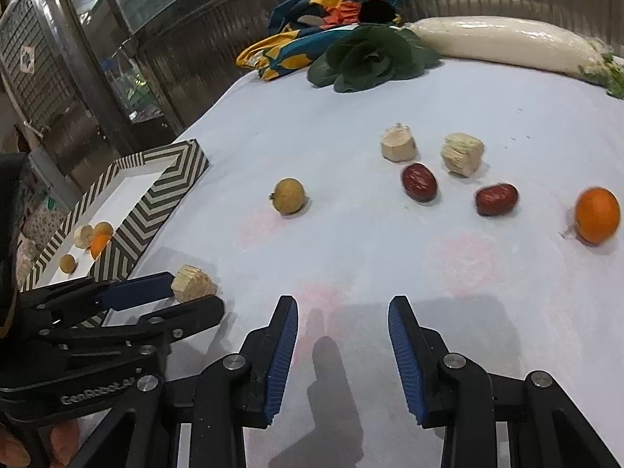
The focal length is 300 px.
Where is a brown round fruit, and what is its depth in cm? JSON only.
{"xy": [420, 182], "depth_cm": 18.2}
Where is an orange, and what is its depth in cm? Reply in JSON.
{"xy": [593, 228], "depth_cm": 12.0}
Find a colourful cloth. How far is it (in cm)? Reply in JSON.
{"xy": [302, 21], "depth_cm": 52.2}
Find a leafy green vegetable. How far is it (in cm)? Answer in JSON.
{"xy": [377, 54], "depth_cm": 34.1}
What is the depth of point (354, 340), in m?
0.141
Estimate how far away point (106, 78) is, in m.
1.282
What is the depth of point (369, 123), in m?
0.277
